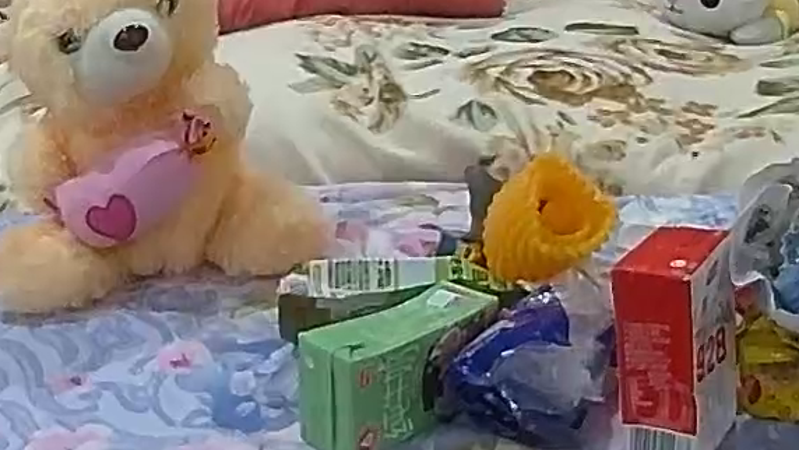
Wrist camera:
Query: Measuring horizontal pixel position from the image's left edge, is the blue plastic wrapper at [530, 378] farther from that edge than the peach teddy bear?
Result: yes
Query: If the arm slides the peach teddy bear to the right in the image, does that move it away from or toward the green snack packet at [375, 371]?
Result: toward
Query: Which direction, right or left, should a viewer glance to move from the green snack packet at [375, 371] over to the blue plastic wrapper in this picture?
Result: right
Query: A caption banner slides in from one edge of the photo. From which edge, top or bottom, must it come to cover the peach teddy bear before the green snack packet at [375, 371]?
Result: top
